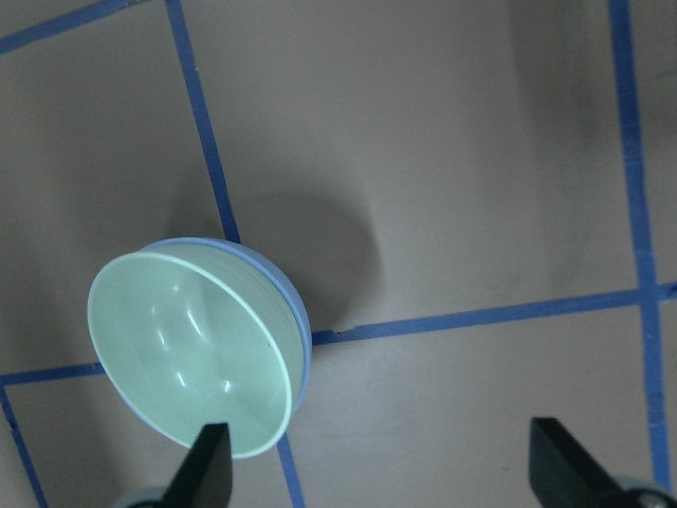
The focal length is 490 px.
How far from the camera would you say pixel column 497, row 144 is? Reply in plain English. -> Pixel column 497, row 144 appears at a camera distance of 11.0 inches.
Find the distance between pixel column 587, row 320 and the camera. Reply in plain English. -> In camera coordinates, pixel column 587, row 320 has a depth of 11.5 inches.
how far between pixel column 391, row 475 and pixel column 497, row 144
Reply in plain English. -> The segment joining pixel column 391, row 475 and pixel column 497, row 144 has a length of 9.1 inches.
